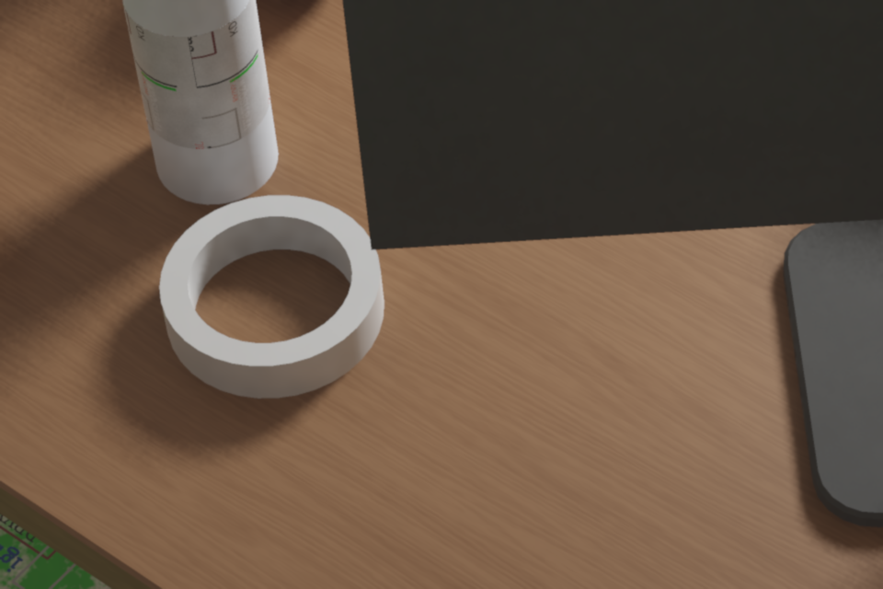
distance camera the surface at (790,253)
(Unit: metres)
1.29m
How far from the surface at (647,118) is the surface at (593,150)? (Unit: metres)
0.03m
Compute the depth of the surface at (751,148) in camera coordinates. (Unit: metres)
1.13m
Less than 0.8m from the camera: is that where the surface at (647,118) is?
no
